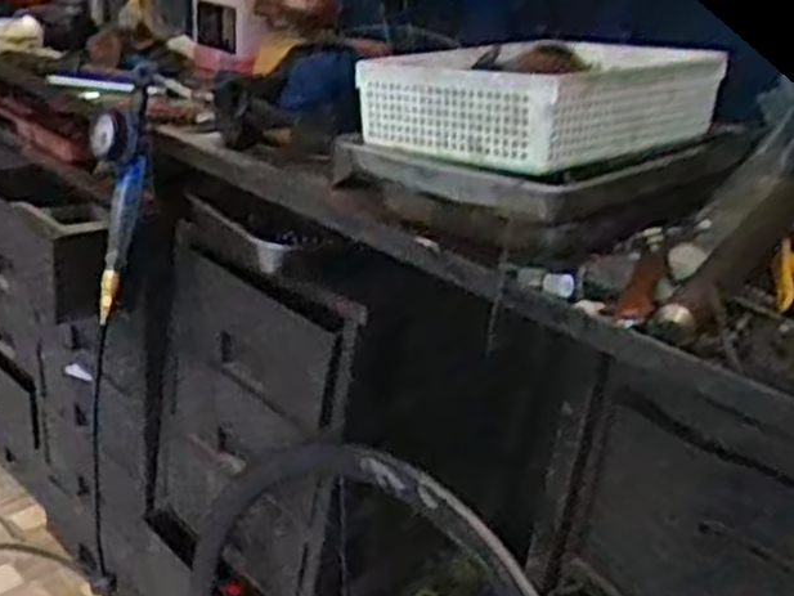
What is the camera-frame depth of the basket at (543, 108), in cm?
99.3
